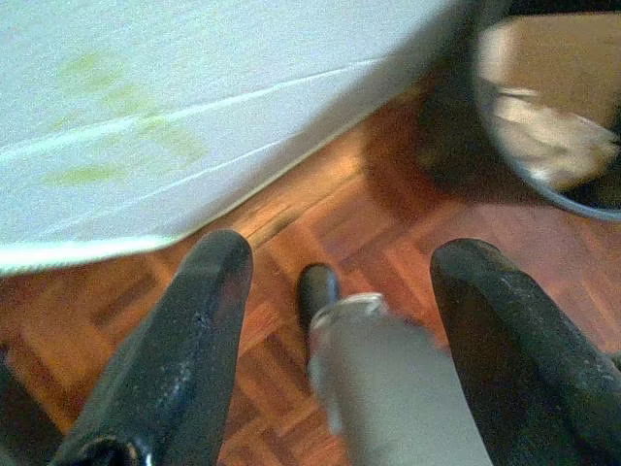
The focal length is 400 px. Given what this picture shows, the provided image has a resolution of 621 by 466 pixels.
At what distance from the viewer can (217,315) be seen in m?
0.07

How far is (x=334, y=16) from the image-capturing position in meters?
0.22

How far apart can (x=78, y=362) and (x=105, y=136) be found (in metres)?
0.59

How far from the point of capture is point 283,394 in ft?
2.12

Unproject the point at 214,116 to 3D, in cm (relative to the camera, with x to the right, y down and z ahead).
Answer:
(-5.9, -7.2, 24.0)

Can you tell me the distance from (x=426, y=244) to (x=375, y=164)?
15.8 cm

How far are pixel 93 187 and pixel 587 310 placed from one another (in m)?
0.76

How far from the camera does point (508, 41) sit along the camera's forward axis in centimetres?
44.8

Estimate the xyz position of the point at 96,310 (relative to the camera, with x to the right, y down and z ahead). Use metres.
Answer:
(-0.350, 0.123, 0.639)

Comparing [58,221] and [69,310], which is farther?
[69,310]

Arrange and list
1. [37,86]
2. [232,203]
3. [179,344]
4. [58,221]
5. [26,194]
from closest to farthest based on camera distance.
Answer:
1. [179,344]
2. [37,86]
3. [26,194]
4. [58,221]
5. [232,203]

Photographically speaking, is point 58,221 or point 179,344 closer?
point 179,344

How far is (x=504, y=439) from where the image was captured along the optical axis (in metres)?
0.07

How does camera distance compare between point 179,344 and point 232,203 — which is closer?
point 179,344

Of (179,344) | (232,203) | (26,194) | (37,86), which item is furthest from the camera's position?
(232,203)

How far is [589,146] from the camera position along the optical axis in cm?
48.4

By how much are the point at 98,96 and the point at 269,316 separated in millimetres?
527

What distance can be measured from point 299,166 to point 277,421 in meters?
0.42

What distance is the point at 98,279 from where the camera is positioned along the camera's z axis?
25.15 inches

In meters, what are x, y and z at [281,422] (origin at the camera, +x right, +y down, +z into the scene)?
(-0.050, 0.309, 0.647)

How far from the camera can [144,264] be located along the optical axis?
639 mm

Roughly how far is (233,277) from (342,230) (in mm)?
576

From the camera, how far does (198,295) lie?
6.9 cm
